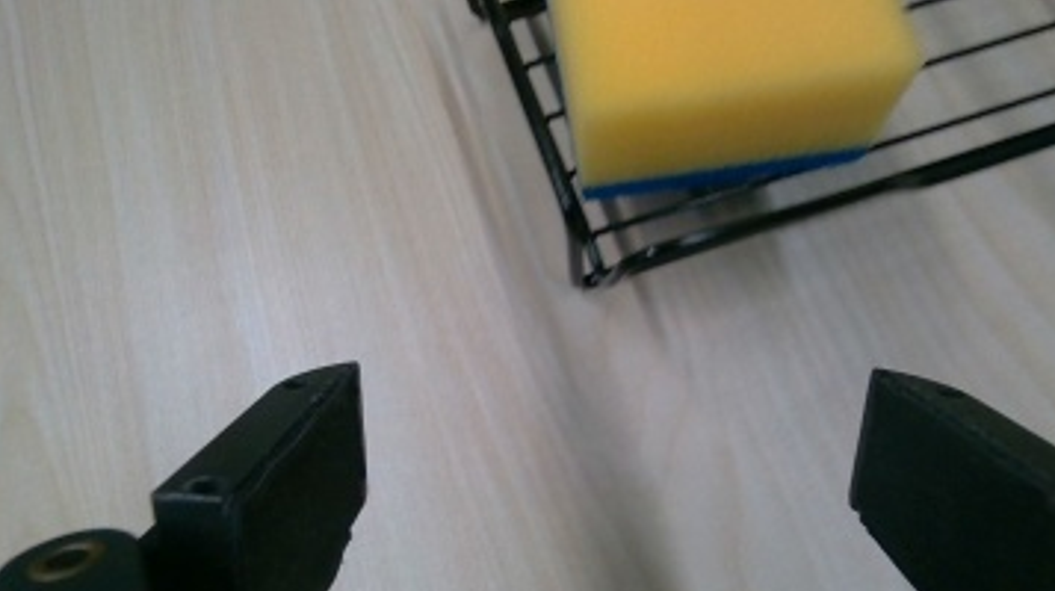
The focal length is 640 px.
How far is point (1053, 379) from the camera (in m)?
0.170
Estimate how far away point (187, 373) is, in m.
0.187
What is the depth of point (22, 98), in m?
0.221
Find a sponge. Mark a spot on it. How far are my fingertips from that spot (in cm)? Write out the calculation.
Where the fingertips would meet: at (596, 388), depth ~ 11.2 cm
Sponge: at (731, 90), depth ~ 12.5 cm
Forward = object depth - fingertip depth = 12.5 - 11.2 = 1.3 cm
Right of the fingertips ~ 2.7 cm
Down from the fingertips ~ -5.8 cm
Total distance = sqrt(forward**2 + right**2 + down**2) = sqrt(1.3**2 + 2.7**2 + (-5.8)**2) = 6.5 cm
